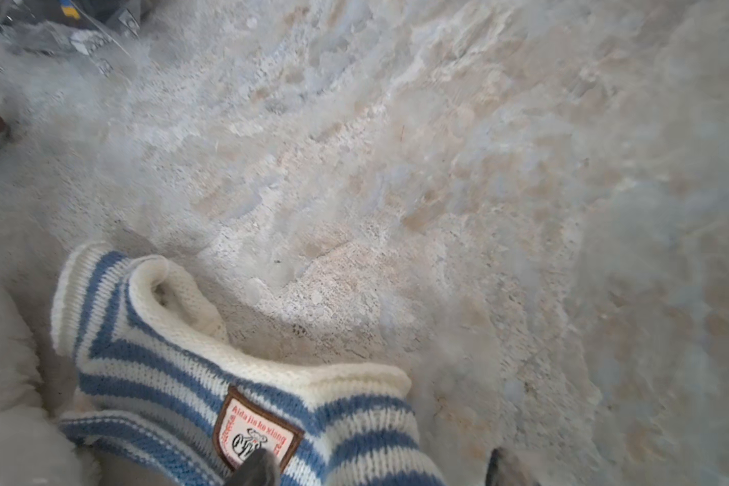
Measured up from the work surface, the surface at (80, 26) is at 2.9 cm.
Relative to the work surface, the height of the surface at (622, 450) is 0.0 cm.
